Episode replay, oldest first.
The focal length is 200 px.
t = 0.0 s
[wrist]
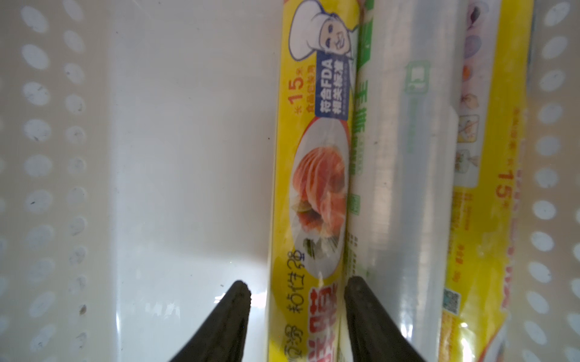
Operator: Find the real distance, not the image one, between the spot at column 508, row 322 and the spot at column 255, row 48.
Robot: 19.5 cm
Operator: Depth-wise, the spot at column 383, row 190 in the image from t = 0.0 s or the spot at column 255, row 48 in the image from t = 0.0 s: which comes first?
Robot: the spot at column 383, row 190 in the image from t = 0.0 s
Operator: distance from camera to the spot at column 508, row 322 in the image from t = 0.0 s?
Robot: 10.2 cm
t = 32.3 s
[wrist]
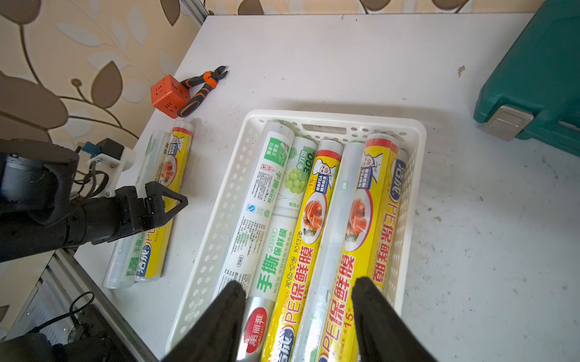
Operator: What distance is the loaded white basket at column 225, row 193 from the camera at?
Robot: 30.9 cm
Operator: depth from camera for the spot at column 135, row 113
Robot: 60.0 cm
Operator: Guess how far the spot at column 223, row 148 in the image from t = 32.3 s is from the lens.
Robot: 43.1 cm
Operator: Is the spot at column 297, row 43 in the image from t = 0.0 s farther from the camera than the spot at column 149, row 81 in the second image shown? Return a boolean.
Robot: false
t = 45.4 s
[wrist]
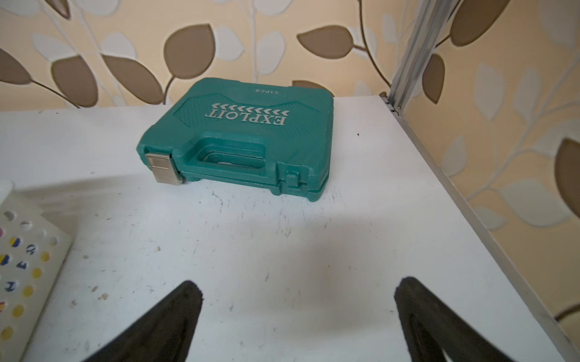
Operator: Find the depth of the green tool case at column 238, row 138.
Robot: 26.2 cm
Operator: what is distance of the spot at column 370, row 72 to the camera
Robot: 42.4 cm
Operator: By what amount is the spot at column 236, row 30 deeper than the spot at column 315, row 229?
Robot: 10.2 cm
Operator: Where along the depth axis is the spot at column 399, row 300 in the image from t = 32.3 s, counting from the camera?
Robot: 19.2 cm
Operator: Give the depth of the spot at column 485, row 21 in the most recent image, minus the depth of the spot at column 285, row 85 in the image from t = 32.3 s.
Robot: -13.6 cm
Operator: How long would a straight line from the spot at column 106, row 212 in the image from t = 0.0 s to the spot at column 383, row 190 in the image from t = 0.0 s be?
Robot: 15.7 cm
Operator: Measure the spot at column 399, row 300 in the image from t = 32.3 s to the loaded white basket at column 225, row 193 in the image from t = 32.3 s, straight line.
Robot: 25.0 cm
